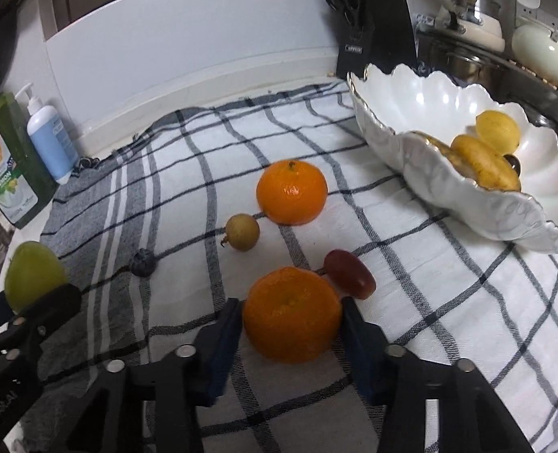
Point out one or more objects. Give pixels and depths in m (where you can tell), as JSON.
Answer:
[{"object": "small dark blue fruit", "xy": [143, 262], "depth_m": 0.152}, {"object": "dark red fruit", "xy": [348, 272], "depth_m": 0.128}, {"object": "small brown fruit", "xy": [242, 232], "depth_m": 0.153}, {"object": "white scalloped bowl", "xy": [426, 163], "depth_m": 0.114}, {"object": "cream kettle", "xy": [543, 56]}]

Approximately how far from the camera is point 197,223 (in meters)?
0.186

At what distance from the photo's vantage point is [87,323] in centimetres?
13.3

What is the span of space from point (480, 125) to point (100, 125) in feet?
1.826

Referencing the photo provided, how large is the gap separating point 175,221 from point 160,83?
1.013ft

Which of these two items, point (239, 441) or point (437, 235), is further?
point (437, 235)

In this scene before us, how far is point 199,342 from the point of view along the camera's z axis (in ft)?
0.272

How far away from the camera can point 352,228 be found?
0.538ft

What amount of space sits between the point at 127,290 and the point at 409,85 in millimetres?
360

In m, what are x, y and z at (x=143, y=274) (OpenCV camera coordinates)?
(-0.095, 0.032, 0.153)

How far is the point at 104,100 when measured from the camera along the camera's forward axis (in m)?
0.305

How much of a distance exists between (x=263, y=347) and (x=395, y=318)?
0.244 feet

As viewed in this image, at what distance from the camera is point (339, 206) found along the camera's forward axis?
178 millimetres

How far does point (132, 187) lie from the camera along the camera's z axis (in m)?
0.238

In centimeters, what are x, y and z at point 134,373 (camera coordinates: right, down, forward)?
(-5.1, 5.0, 6.4)

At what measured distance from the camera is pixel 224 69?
0.369 metres

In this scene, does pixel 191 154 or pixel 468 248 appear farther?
pixel 191 154

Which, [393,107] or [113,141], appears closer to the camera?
[393,107]
